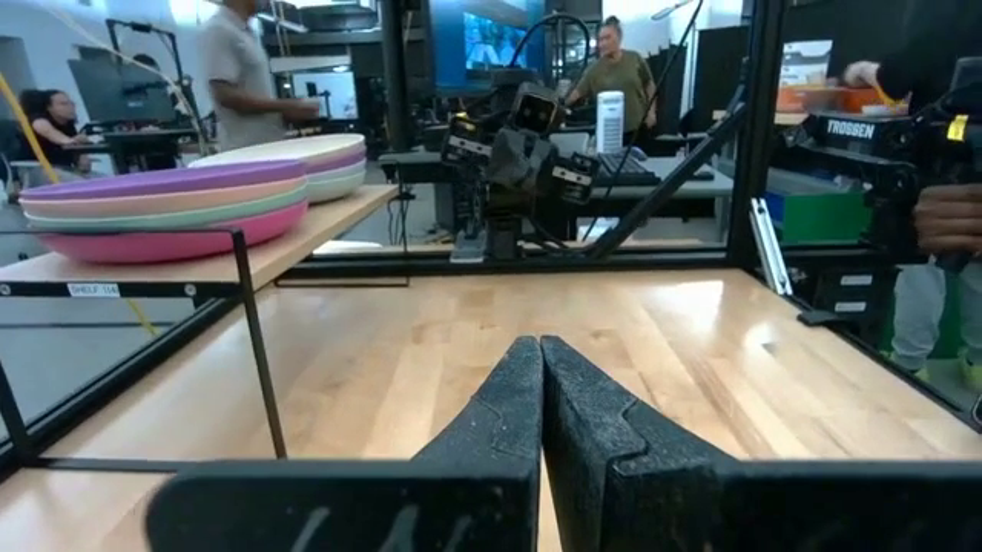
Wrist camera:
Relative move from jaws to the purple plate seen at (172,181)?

221 millimetres left, then 7 millimetres up, then 226 millimetres forward.

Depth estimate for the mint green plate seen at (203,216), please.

About 336 millimetres.

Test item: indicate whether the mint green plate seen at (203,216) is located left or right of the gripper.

Left.

